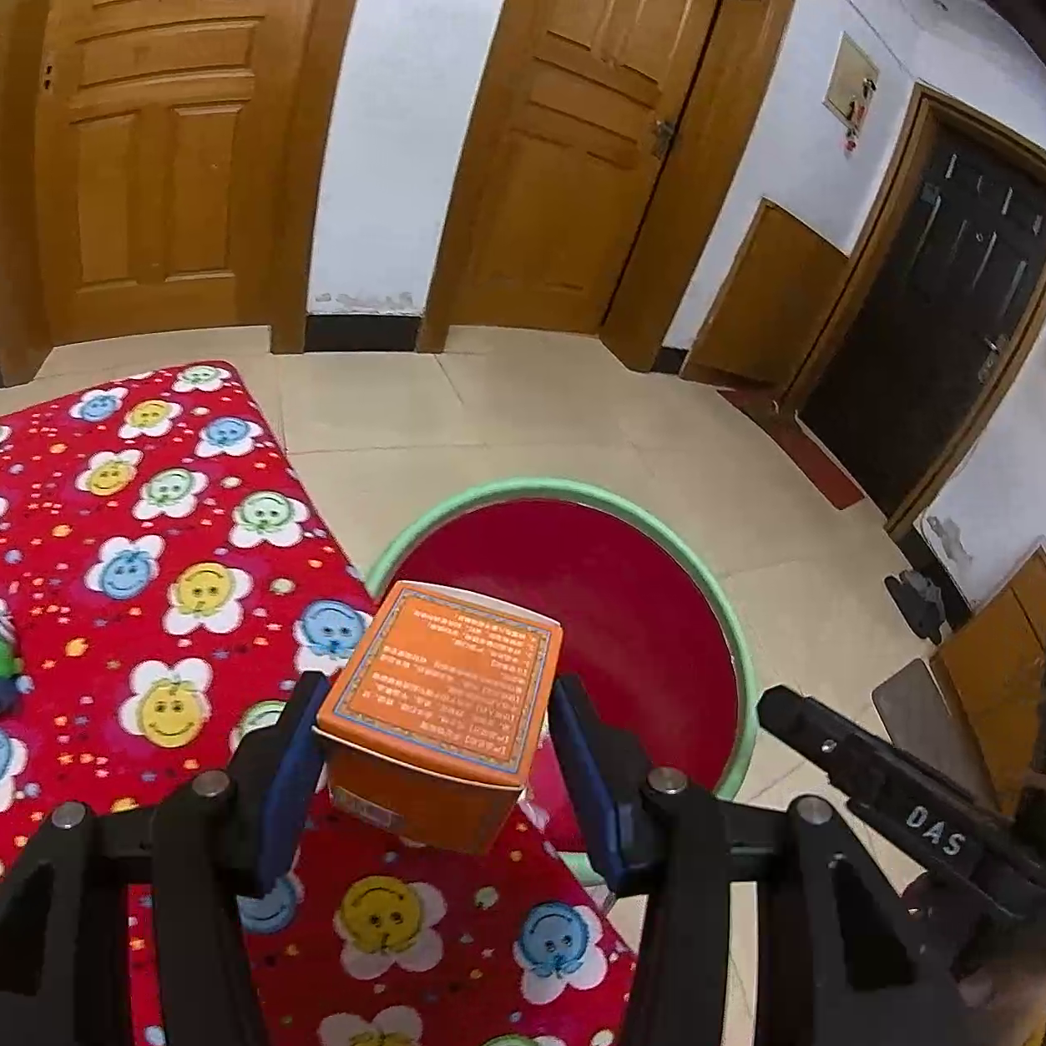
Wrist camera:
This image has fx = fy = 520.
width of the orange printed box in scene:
4.3 cm
